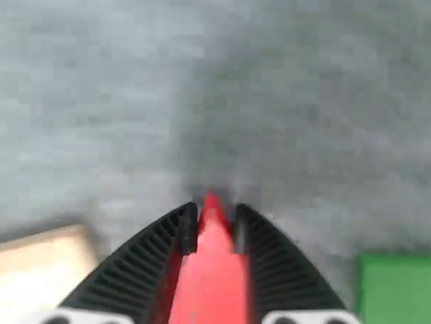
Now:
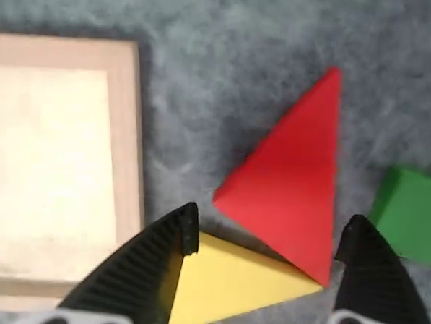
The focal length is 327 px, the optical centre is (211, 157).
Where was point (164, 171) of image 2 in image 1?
hidden
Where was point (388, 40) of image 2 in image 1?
[297, 150]
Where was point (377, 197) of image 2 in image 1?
[354, 284]
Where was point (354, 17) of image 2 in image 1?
[256, 141]
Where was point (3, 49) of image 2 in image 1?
out of view
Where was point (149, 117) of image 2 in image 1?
hidden
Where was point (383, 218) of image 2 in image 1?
[365, 308]
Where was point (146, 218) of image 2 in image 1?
out of view
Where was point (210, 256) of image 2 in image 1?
out of view
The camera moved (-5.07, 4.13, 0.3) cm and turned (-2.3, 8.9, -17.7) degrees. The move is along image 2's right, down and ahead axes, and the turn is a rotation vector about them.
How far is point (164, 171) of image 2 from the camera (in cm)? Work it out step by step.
Same point in image 1: hidden, so can't triangulate
Depth by eye ≈ 14.0 cm
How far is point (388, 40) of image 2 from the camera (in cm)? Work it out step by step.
Same point in image 1: (297, 150)
Lens distortion: small
With the camera's turn undone = (297, 150) rotated by (2.3, -8.9, 17.7) degrees = (245, 156)
Shift in x = 245 − 388 = -143 px
Pixels from centre = 245 − 211 = 34 px
Depth = (focal length × move right − pixels from centre × move ahead) / shift = (327 × (-5.07) − 34 × 0.3) / (-143) = (-1657.89 − 10.2) / (-143) = -1668.09 / (-143) = 11.7 cm
